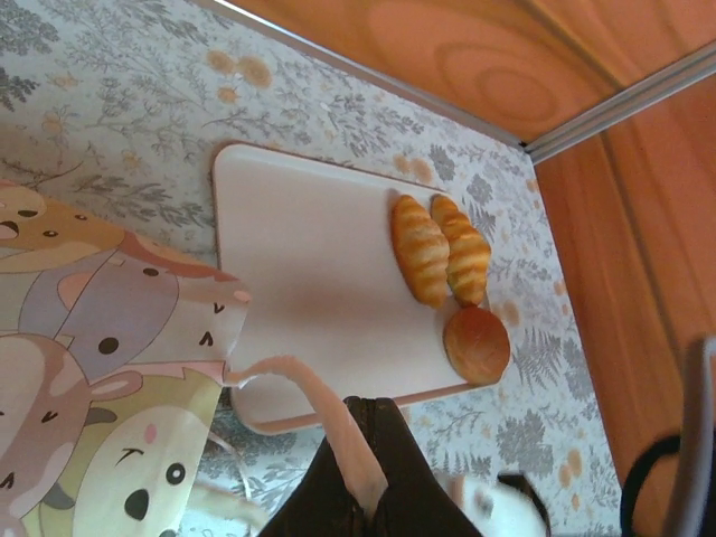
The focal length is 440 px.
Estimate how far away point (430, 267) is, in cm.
50.6
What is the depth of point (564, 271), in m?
0.830
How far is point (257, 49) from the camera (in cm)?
49.2
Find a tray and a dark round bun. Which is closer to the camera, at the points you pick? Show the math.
Tray: pixel (313, 281), depth ≈ 44.1 cm
Dark round bun: pixel (477, 344), depth ≈ 51.0 cm
Depths: 44.1 < 51.0
Closer: tray
